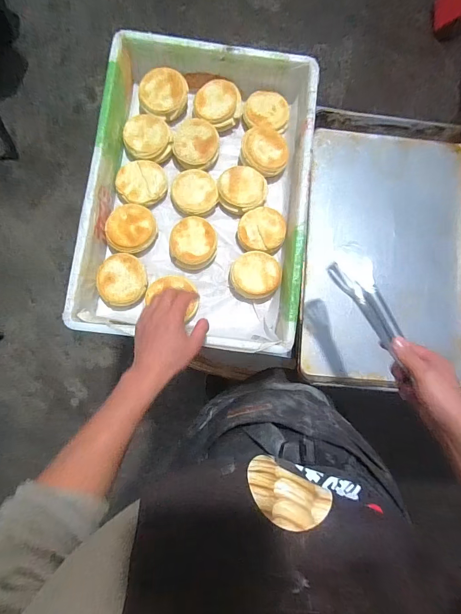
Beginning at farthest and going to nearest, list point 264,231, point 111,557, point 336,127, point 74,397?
1. point 74,397
2. point 336,127
3. point 264,231
4. point 111,557

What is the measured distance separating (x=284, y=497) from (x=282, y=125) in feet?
2.411

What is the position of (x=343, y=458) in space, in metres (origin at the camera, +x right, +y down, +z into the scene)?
(0.145, 0.196, 0.430)

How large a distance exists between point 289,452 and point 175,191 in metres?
0.546

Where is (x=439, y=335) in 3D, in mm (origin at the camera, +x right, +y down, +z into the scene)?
(468, 63, 747)

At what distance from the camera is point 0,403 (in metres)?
1.503

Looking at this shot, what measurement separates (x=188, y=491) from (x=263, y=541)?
72 mm

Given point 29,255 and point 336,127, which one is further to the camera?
point 29,255

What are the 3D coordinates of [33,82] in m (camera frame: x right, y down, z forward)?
(-0.935, -1.071, 1.586)

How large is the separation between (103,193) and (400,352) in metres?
0.595

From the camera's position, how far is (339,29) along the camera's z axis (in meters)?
1.797

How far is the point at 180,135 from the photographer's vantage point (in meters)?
0.711

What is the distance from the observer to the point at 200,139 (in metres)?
0.710

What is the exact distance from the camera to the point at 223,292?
71.2cm

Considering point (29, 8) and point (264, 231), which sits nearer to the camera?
point (264, 231)

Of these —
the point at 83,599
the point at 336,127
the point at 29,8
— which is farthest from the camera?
the point at 29,8

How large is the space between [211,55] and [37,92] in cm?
137.7

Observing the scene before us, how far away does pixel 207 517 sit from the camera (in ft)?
0.893

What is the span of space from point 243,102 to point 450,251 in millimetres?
579

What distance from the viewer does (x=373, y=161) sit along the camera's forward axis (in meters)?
0.772

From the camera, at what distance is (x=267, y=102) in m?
0.734

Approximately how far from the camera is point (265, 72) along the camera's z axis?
2.300 ft

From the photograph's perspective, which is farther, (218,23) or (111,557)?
(218,23)
